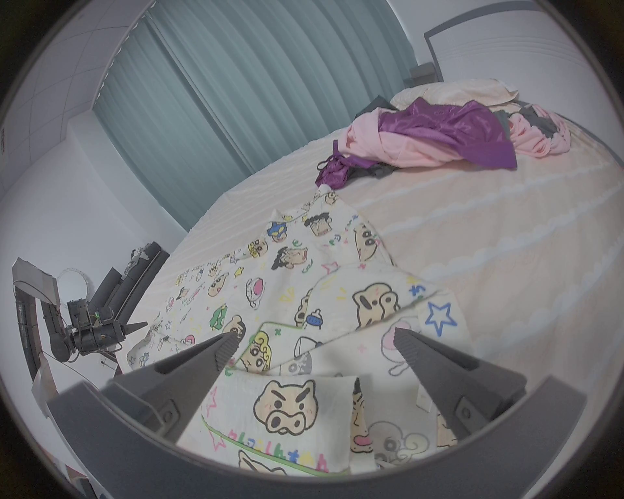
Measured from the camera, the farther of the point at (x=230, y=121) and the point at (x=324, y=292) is the point at (x=230, y=121).
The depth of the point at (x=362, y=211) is 246 mm.
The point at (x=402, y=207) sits 210 mm from the camera.
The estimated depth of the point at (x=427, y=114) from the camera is 231 mm.
